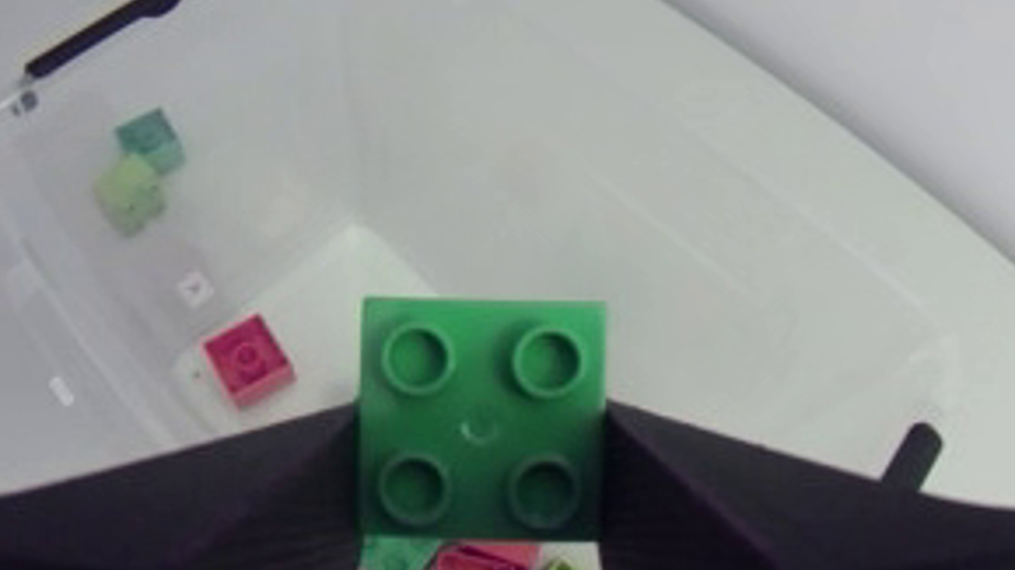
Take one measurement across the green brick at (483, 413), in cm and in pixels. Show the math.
True size ~ 3.0 cm
Endpoints: (483, 302), (483, 540)
Apparent size = 540 - 302 = 238 px
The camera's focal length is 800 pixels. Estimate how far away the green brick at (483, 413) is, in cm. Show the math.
Depth = focal length * true size / apparent size = 800 * 3.0 / 238 = 10.1 cm
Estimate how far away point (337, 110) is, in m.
0.36
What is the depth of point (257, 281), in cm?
38.9
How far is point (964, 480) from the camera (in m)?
0.36
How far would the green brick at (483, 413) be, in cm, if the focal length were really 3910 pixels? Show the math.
Depth = focal length * true size / apparent size = 3910 * 3.0 / 238 = 49.3 cm
